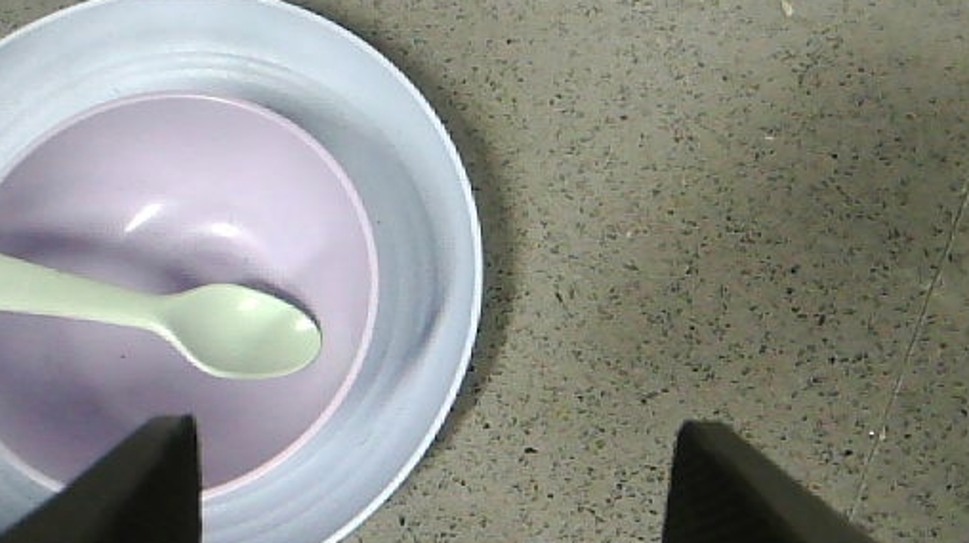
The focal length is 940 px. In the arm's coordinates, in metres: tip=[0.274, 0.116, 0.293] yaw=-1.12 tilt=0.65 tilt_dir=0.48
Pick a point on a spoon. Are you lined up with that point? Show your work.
Spoon: pixel (235, 330)
Spot straight below the gripper: (439, 505)
Error right in the image ≈ -0.073 m
Error up in the image ≈ 0.059 m
Image right, in the arm's axes = (cos(yaw), sin(yaw)) = (cos(-1.12), sin(-1.12)) = (0.436, -0.900)
Image up, in the arm's axes = (-sin(yaw), cos(yaw)) = (0.900, 0.436)
Move = error right · image right + error up · image up = -0.073 · (0.436, -0.900) + 0.059 · (0.900, 0.436) = (0.021, 0.091) m
New position = tip + move = (0.274, 0.116) + (0.021, 0.091) = (0.295, 0.207) m
Length of the move = √(0.021² + 0.091²) = 0.093 m
Lined up (within 0.02 m)? 0.093 ≥ 0.02, so no
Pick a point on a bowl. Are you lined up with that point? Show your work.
Bowl: pixel (2, 442)
Spot straight below the gripper: (439, 505)
Error right in the image ≈ -0.131 m
Error up in the image ≈ 0.017 m
Image right, in the arm's axes = (cos(yaw), sin(yaw)) = (cos(-1.12), sin(-1.12)) = (0.436, -0.900)
Image up, in the arm's axes = (-sin(yaw), cos(yaw)) = (0.900, 0.436)
Move = error right · image right + error up · image up = -0.131 · (0.436, -0.900) + 0.017 · (0.900, 0.436) = (-0.042, 0.125) m
New position = tip + move = (0.274, 0.116) + (-0.042, 0.125) = (0.232, 0.241) m
Length of the move = √((-0.042)² + 0.125²) = 0.132 m
Lined up (within 0.02 m)? 0.132 ≥ 0.02, so no
